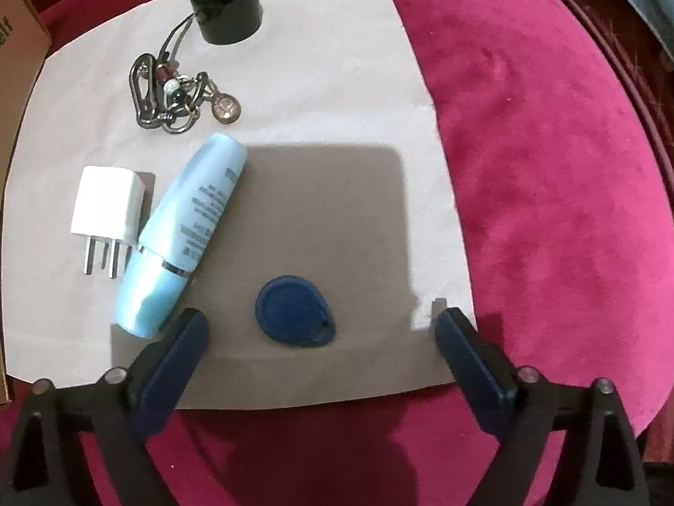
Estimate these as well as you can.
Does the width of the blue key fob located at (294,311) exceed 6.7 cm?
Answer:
nope
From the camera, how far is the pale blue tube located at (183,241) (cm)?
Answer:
10.2
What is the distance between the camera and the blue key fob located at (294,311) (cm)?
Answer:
11.4
